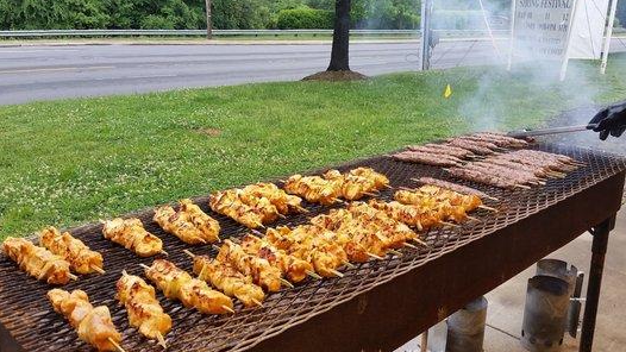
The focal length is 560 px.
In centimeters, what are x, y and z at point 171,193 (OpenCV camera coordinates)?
(-167, 20, 660)

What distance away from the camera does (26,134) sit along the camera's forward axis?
8.45 metres

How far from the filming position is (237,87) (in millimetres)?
12960

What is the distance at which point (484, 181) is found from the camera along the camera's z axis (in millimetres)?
3704

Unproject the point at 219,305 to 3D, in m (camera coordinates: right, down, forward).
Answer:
(-0.35, 0.48, 2.07)

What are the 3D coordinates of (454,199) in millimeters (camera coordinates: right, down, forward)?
(797, 131, 3142)

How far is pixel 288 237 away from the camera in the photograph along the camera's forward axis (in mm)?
2710

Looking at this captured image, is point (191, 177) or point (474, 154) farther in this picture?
point (191, 177)

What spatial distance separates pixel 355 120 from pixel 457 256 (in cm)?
816

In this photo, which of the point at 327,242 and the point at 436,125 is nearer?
the point at 327,242

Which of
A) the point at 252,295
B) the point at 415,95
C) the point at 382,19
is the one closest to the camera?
the point at 252,295

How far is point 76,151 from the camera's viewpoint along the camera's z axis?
7.80 m

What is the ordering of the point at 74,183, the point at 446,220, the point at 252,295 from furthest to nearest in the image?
the point at 74,183
the point at 446,220
the point at 252,295

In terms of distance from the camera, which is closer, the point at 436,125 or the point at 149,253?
the point at 149,253

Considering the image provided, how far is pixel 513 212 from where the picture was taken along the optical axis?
3045 mm

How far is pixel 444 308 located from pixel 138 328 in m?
1.39

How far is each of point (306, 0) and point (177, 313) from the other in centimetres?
4719

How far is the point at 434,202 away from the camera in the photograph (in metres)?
3.14

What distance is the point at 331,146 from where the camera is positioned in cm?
890

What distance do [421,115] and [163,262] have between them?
9.53m

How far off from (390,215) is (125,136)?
21.5ft

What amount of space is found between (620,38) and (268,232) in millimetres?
46023

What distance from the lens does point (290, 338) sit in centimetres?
189
